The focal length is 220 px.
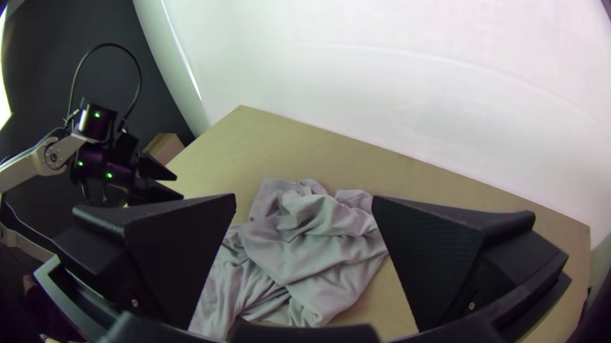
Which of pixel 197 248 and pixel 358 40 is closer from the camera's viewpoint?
pixel 197 248

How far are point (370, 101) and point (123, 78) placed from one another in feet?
4.856

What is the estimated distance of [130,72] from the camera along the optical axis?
104.6 centimetres

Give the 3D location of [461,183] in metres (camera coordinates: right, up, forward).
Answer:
(0.325, -0.080, 0.362)

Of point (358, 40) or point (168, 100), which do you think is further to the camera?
point (168, 100)

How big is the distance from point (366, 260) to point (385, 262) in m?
0.040

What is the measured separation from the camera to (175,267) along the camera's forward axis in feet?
0.179

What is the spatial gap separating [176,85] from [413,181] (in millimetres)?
1380

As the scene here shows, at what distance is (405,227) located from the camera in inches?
2.93

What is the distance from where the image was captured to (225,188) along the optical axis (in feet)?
1.582

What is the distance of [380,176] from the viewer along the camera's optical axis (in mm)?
428

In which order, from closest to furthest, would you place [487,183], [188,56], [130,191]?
[130,191] → [487,183] → [188,56]

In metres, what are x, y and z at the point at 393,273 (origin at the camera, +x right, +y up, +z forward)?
(0.138, -0.200, 0.277)

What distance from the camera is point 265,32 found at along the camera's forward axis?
504 millimetres

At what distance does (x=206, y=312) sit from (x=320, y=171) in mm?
371

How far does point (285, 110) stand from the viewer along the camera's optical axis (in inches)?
25.97

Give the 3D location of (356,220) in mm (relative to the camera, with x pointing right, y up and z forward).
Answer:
(74, -108, 295)

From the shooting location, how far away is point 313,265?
273 millimetres

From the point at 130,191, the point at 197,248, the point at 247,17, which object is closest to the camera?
the point at 197,248

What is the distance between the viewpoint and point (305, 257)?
0.944 ft

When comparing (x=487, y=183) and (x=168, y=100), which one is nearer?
(x=487, y=183)

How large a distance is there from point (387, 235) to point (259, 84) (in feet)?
2.097

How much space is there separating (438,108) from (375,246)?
11.08 inches
